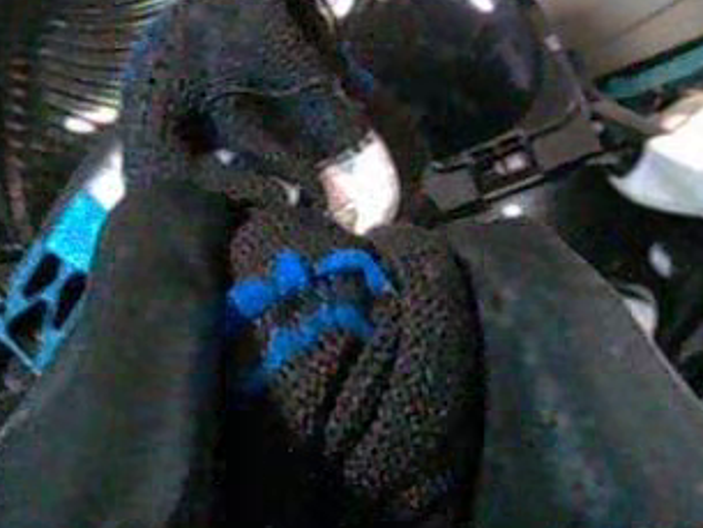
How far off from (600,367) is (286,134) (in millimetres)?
48

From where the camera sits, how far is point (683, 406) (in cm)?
6.9

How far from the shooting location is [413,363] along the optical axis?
0.251 feet

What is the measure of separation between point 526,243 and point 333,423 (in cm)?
2.5

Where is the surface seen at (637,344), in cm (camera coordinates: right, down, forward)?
(2.2, 0.6, 7.4)

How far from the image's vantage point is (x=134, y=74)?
106mm

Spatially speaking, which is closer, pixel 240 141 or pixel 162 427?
pixel 162 427

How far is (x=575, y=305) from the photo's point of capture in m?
0.077

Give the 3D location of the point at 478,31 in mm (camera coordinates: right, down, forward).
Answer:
(91, -171, 676)

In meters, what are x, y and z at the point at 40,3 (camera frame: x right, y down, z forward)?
(-0.254, -0.213, 0.721)

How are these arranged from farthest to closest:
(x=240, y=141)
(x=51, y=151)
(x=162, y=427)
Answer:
(x=51, y=151) > (x=240, y=141) > (x=162, y=427)

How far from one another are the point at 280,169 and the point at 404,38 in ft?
2.005

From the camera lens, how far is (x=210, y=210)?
0.089m

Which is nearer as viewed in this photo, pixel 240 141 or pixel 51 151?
pixel 240 141

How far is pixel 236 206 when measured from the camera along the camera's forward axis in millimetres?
94

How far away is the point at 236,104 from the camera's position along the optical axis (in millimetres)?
103

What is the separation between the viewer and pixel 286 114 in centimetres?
10.4

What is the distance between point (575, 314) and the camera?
75mm

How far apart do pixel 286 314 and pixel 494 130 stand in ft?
2.158

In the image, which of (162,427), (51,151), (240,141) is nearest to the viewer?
(162,427)

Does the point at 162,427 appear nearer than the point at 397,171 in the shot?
Yes
